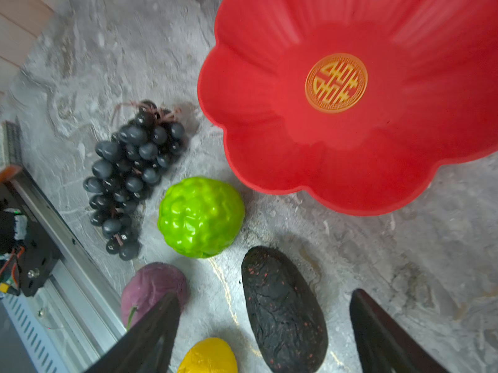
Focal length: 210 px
If the gold emblem were nudged away from the picture's centre line, which way would it travel, right or left?
A: right
B: left
A
If a scanner read this picture from top to bottom, which of the green fruit at (201, 207) or the small yellow fruit at (210, 356) would get scanned last?
A: the green fruit
B: the small yellow fruit
B
Split the photo with one vertical cut so the green fruit at (201, 207) and the gold emblem land in different parts: is the green fruit at (201, 207) in the left or right part?
A: right
B: left
B
Which of the small yellow fruit at (210, 356) or the gold emblem would a wiper moving downward from the image's top border reach sooner?
A: the small yellow fruit
B: the gold emblem
B
